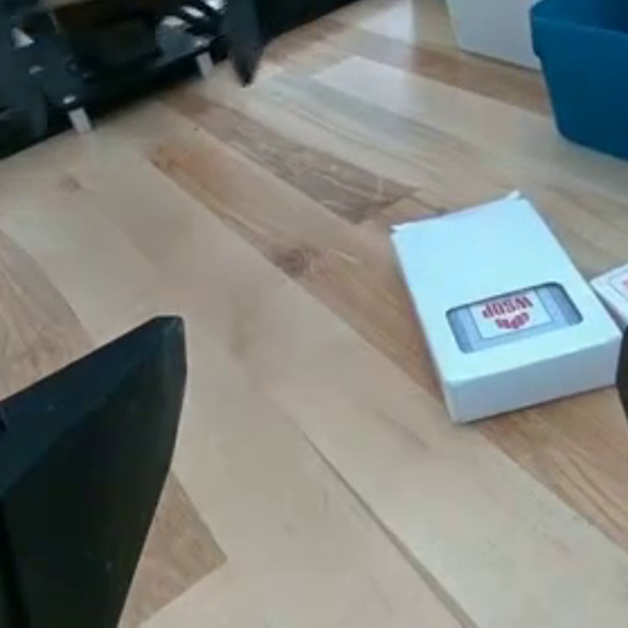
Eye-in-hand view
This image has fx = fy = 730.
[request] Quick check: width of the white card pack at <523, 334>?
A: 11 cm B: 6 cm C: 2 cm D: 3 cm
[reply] B: 6 cm
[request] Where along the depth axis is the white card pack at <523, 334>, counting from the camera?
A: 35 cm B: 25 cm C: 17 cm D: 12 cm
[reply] B: 25 cm
